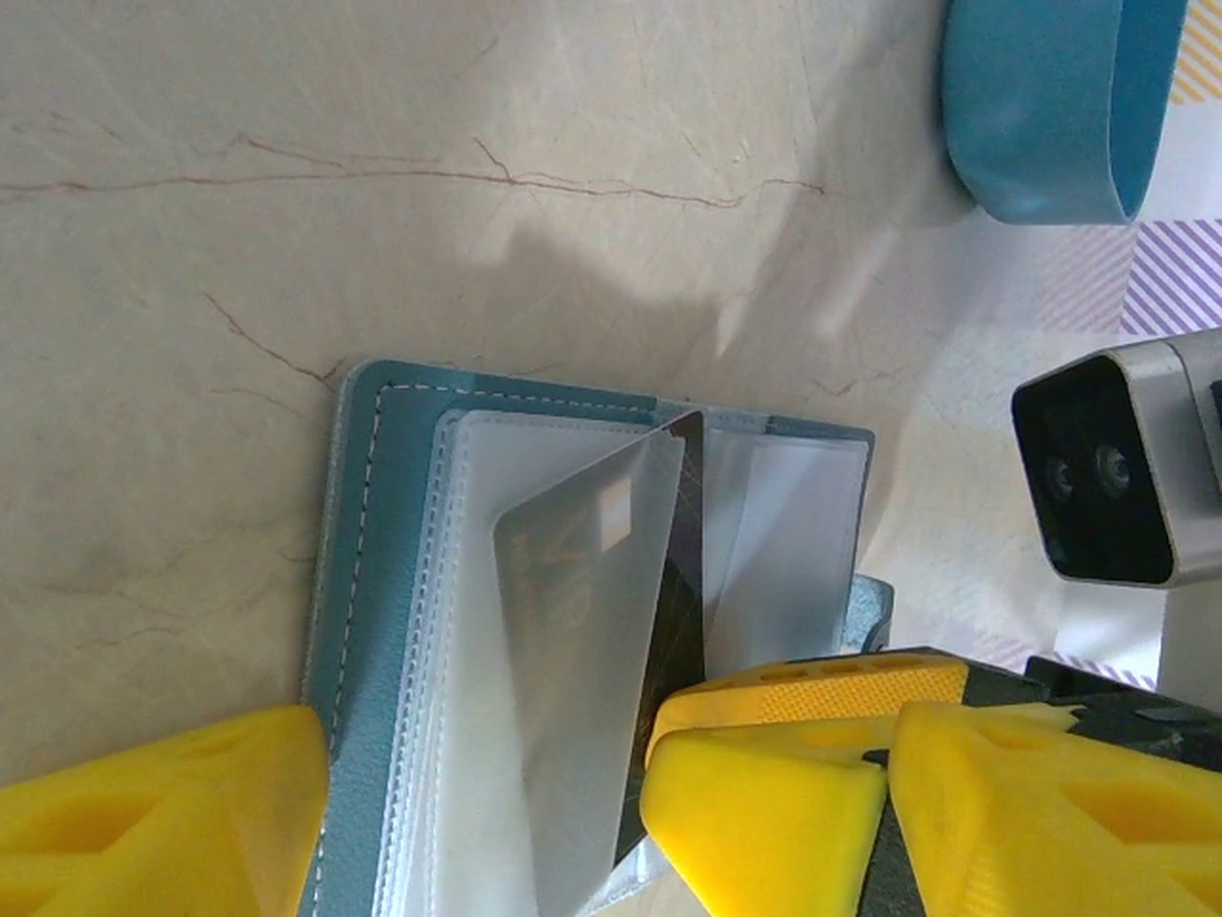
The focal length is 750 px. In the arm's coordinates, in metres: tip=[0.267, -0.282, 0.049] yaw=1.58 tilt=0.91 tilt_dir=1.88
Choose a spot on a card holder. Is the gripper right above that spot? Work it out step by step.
Card holder: pixel (373, 554)
Spot straight below the gripper: (491, 691)
Error right in the image: about -0.015 m
Error up in the image: about 0.023 m
Image right, in the arm's axes = (cos(yaw), sin(yaw)) = (cos(1.58), sin(1.58)) = (-0.009, 1.000)
Image up, in the arm's axes = (-sin(yaw), cos(yaw)) = (-1.000, -0.009)
Move = error right * image right + error up * image up = -0.015 * (-0.009, 1.000) + 0.023 * (-1.000, -0.009) = (-0.023, -0.015) m
New position = tip + move = (0.267, -0.282) + (-0.023, -0.015) = (0.244, -0.297) m
Distance to move = sqrt((-0.023)^2 + (-0.015)^2) = 0.027 m
Lined up (within 0.02 m)? 0.027 >= 0.02, so no
